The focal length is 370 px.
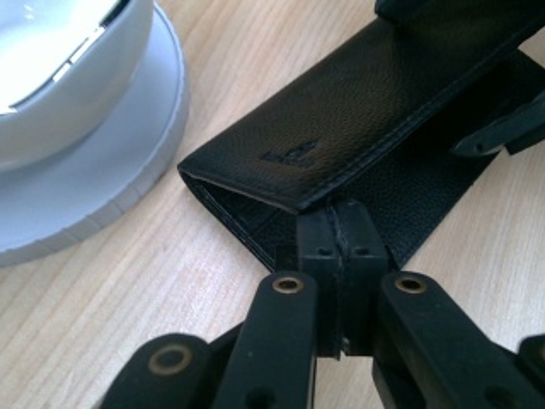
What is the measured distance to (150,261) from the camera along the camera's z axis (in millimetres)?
159

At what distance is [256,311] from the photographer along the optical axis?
66mm

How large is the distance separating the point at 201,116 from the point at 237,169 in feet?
0.23

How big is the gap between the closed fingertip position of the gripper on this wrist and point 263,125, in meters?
0.06

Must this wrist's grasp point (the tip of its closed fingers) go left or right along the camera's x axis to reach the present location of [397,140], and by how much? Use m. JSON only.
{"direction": "right", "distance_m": 0.021}

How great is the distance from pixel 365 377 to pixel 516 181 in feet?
0.42

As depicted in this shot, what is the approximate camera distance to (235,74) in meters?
0.20

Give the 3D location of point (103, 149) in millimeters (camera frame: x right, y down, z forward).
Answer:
(-74, -24, 164)

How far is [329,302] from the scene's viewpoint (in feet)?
0.27

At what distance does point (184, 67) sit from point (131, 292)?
108 mm

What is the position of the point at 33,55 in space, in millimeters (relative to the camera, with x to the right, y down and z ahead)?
(-110, -69, 175)

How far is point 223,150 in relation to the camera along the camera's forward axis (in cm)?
14.9

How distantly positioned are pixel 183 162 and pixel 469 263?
0.14 metres

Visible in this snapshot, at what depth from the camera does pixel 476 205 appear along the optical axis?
7.00 inches

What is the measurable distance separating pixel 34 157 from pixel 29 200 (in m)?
0.03

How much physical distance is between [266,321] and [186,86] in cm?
14.8

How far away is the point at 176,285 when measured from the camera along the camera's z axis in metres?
0.16

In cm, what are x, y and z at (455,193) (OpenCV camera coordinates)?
(8.8, -0.5, 17.3)

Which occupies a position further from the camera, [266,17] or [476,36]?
[266,17]

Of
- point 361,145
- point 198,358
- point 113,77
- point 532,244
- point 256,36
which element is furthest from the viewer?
point 256,36

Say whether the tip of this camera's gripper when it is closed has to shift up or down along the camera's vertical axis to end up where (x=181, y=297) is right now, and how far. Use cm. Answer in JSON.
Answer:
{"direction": "down", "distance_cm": 3.1}

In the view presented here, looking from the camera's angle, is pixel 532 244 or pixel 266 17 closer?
pixel 532 244

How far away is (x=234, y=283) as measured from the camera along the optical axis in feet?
0.52

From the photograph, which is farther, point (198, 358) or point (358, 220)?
point (358, 220)

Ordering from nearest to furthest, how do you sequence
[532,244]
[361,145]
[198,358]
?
[198,358] < [361,145] < [532,244]

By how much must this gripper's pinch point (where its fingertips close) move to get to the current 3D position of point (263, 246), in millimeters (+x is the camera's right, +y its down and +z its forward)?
(-19, 9, 34)

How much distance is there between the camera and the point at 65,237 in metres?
0.15
